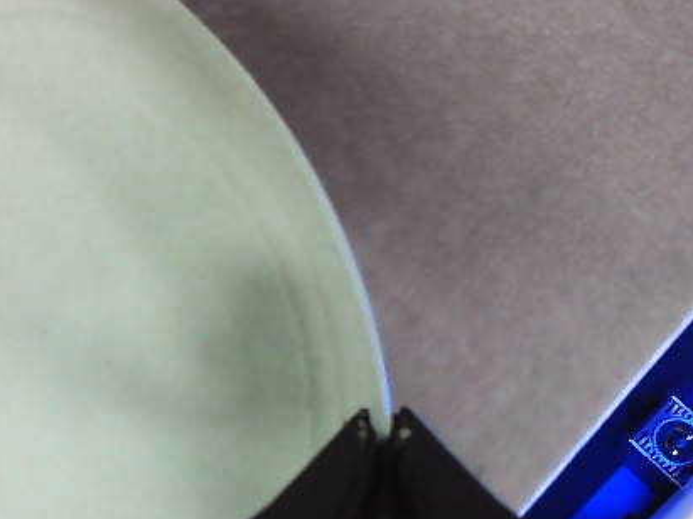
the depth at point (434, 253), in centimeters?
32
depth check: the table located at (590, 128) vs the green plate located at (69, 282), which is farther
table
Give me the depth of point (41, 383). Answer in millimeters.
196
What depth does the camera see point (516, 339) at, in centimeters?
30
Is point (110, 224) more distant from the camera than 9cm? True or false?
True
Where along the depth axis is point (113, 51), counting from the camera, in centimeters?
15
